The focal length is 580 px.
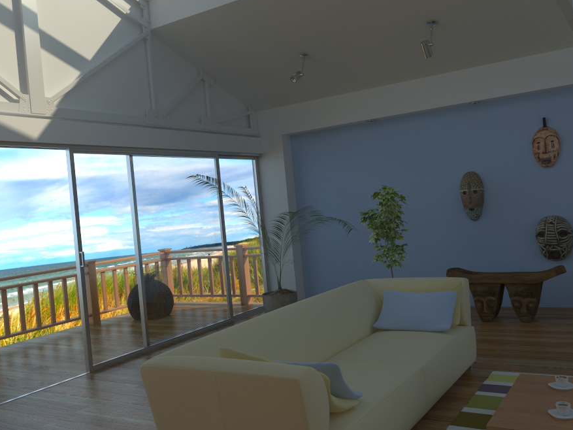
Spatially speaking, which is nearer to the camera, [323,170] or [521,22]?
[521,22]

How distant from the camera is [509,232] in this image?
241 inches

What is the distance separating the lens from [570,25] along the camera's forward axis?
3.53 meters

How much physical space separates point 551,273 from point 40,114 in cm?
467

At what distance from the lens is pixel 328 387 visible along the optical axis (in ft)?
7.94

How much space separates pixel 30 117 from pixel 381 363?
349cm

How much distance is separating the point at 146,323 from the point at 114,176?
1.47 m

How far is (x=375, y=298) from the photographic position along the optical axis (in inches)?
172

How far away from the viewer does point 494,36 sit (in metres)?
5.49

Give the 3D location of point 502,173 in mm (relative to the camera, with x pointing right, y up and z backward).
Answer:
(2293, 440, -6125)

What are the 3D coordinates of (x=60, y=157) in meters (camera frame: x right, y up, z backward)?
(-4.44, 1.14, -11.38)

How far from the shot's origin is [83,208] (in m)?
5.17

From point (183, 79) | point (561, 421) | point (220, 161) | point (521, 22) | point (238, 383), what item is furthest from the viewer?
point (220, 161)

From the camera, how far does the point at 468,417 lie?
10.7 feet

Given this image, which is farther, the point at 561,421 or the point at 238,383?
the point at 561,421

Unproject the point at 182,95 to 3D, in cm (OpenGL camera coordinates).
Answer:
(-114, 131, -633)

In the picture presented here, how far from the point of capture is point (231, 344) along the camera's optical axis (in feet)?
9.83

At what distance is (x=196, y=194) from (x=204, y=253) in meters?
0.67

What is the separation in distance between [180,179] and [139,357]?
74.9 inches

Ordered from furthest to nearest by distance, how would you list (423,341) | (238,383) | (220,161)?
(220,161) → (423,341) → (238,383)

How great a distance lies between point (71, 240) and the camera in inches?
450

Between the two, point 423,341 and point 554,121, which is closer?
point 423,341

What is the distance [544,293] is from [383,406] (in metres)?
3.92
